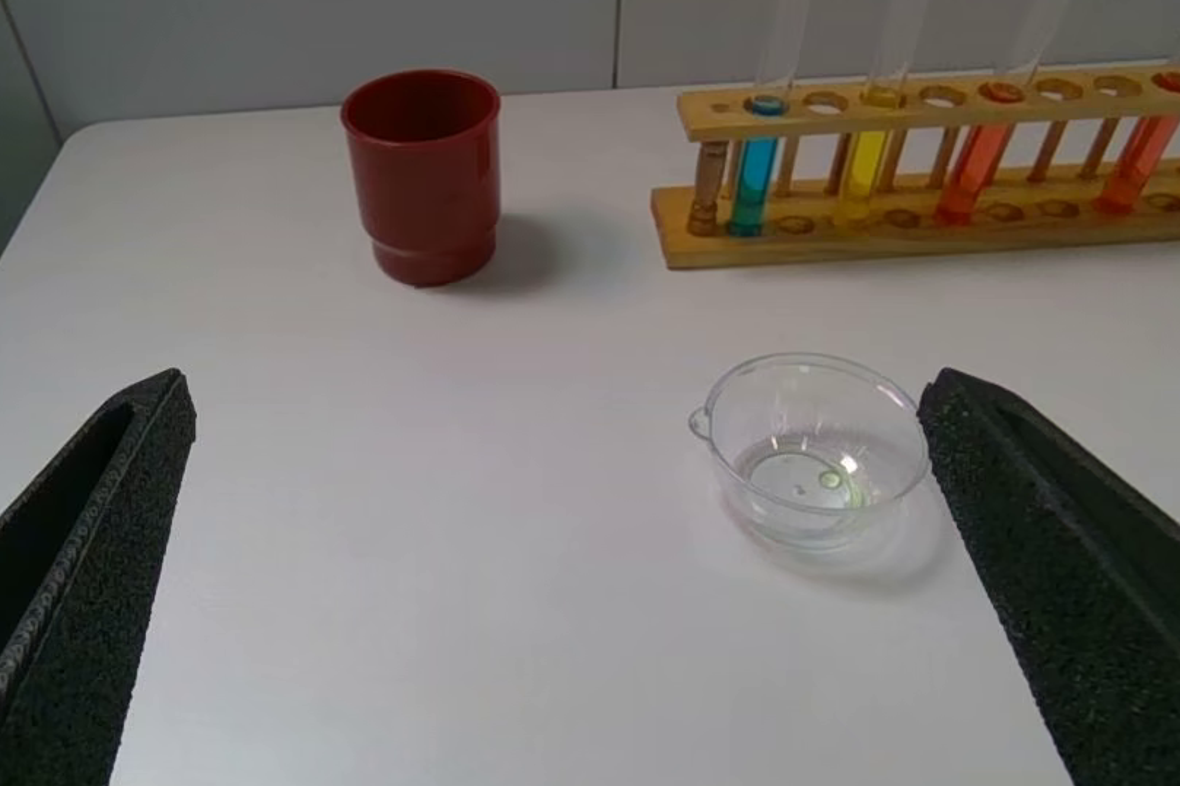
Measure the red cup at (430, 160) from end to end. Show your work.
Actual size ≈ 11.6 cm
Opposite edges: (412, 71), (456, 281)
Size in pixels = √((456 - 412)² + (281 - 71)²) = 215 px
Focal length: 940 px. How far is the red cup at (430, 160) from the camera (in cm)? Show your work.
Distance from the camera = focal length × actual size / size in pixels = 940 × 11.6 / 215 = 50.7 cm
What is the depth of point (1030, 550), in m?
0.100
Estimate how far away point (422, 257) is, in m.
0.504
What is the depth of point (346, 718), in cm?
34.3
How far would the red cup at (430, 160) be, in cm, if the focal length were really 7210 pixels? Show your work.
Distance from the camera = focal length × actual size / size in pixels = 7210 × 11.6 / 215 = 389.0 cm
